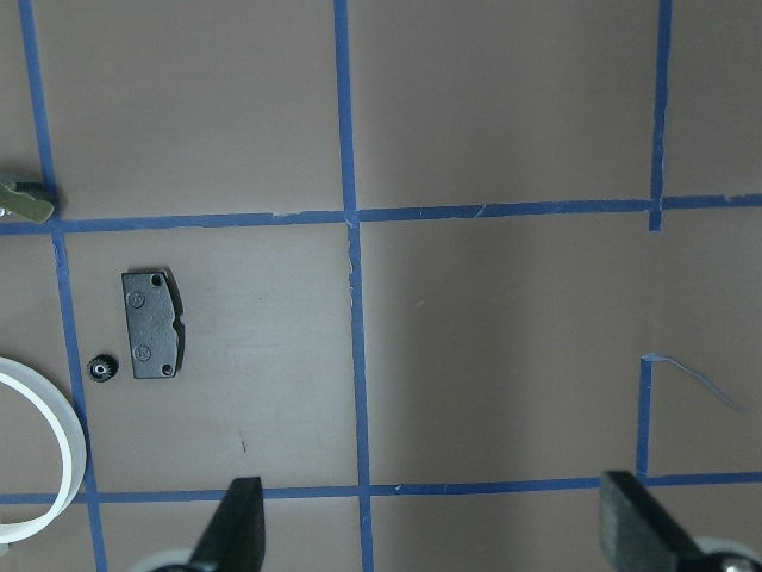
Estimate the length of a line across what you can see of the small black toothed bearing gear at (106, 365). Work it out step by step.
Real size ≈ 2.2 cm
Endpoints: (90, 374), (115, 361)
Size in the image = √((115 − 90)² + (374 − 361)²) = 28 px
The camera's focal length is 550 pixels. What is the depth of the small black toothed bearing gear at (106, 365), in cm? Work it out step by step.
Distance from the camera = focal length × real size ÷ size in the image = 550 × 2.2 ÷ 28 = 43.2 cm
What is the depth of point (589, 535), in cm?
49.0
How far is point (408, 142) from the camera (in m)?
0.432
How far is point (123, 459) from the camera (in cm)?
48.1
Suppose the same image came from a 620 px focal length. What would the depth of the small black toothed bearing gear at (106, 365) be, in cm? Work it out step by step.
Distance from the camera = focal length × real size ÷ size in the image = 620 × 2.2 ÷ 28 = 48.7 cm
